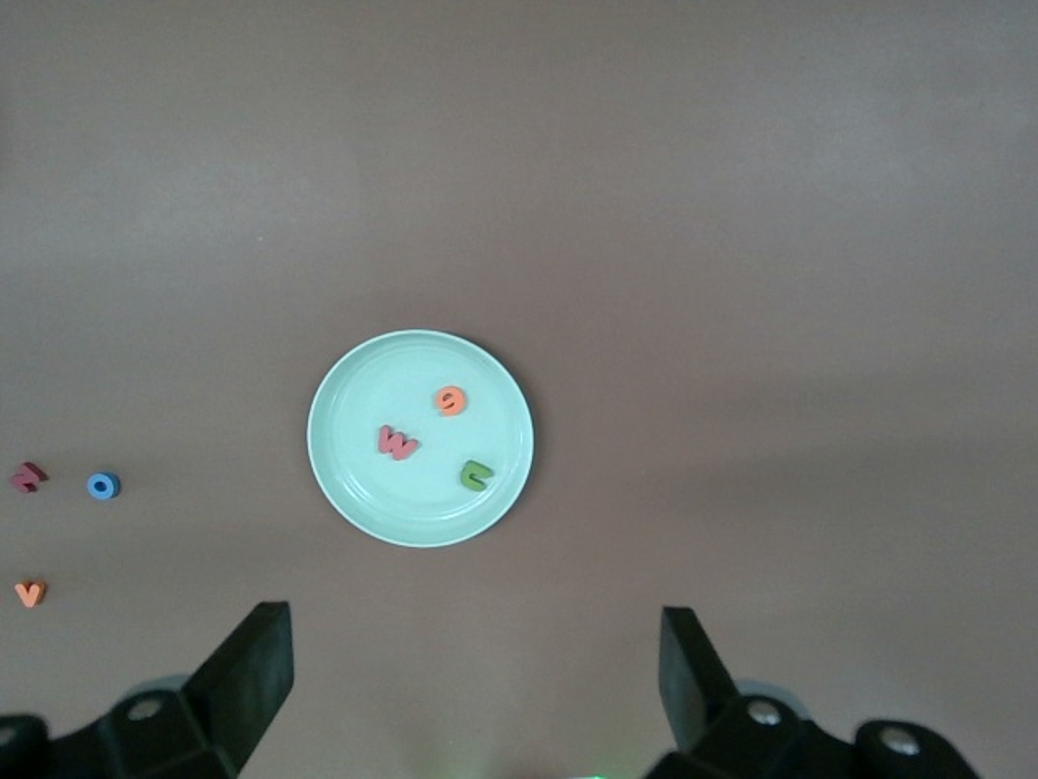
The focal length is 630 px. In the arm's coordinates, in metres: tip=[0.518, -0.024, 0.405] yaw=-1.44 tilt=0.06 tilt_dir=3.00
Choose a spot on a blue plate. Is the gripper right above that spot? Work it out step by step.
Blue plate: pixel (412, 502)
Where the gripper would land: (513, 384)
Error right in the image ≈ -0.096 m
Error up in the image ≈ -0.113 m
Image right, in the arm's axes = (cos(yaw), sin(yaw)) = (cos(-1.44), sin(-1.44)) = (0.130, -0.991)
Image up, in the arm's axes = (-sin(yaw), cos(yaw)) = (0.991, 0.130)
Move = error right × image right + error up × image up = -0.096 × (0.130, -0.991) + (-0.113) × (0.991, 0.130) = (-0.124, 0.080) m
Target = tip + move = (0.518, -0.024) + (-0.124, 0.080) = (0.394, 0.056) m
Distance to move = √((-0.124)² + 0.080²) = 0.148 m
Lined up (within 0.02 m)? 0.148 ≥ 0.02, so no
